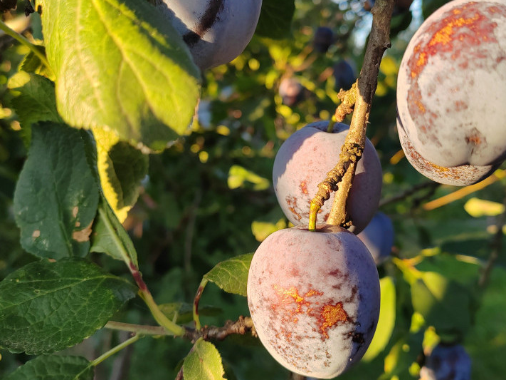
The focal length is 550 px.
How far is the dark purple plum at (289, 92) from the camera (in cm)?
62.6
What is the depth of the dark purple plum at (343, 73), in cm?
58.1
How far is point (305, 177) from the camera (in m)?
0.18
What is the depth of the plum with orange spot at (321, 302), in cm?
15.2
